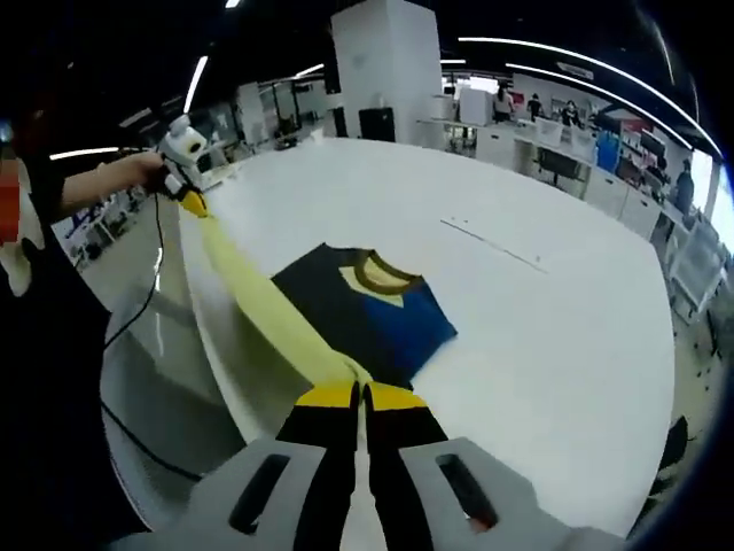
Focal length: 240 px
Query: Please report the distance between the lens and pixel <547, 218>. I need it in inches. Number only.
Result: 21.3
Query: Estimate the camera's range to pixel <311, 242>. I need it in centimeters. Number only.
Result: 54.5
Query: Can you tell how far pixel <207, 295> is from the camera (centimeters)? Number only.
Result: 44.9
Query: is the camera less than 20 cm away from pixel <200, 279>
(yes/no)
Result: No.
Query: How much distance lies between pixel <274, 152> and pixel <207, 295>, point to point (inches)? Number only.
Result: 59.2
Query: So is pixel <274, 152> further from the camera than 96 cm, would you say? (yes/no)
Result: Yes.
